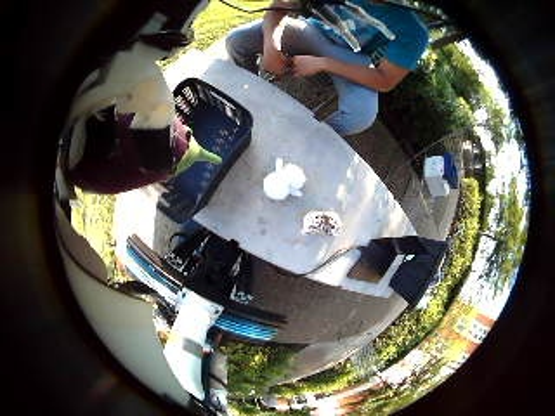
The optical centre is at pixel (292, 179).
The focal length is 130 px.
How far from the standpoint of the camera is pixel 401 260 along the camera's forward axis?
2.364ft

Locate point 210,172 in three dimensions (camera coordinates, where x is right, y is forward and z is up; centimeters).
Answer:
(-27.0, 40.0, 6.9)

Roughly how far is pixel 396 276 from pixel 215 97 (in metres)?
1.411

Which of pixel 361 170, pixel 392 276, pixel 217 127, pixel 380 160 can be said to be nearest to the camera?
pixel 217 127

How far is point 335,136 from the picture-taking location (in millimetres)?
503

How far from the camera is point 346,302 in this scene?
4.177ft

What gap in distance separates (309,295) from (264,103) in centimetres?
160.6

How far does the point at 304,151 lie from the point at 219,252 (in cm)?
59.7

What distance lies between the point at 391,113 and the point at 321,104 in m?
0.900

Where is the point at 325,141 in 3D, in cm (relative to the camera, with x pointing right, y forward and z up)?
(14.0, 49.3, 20.6)

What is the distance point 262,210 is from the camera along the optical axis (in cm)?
46.1

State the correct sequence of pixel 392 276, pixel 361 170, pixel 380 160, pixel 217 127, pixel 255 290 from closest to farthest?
pixel 217 127 → pixel 361 170 → pixel 392 276 → pixel 255 290 → pixel 380 160

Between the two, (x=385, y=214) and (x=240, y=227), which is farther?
(x=385, y=214)

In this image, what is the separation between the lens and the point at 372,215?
0.583 metres

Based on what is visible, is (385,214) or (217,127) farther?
(385,214)

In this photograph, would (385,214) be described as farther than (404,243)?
Yes

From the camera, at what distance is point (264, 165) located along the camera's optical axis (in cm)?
44.5

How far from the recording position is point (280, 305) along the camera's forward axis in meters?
1.076

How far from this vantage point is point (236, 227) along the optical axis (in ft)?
1.478

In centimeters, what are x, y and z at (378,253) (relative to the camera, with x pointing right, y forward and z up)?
(50.5, 61.0, -34.8)

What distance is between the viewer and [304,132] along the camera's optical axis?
0.470 metres

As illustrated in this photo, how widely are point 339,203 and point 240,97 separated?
576mm

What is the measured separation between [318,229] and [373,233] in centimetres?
38.8
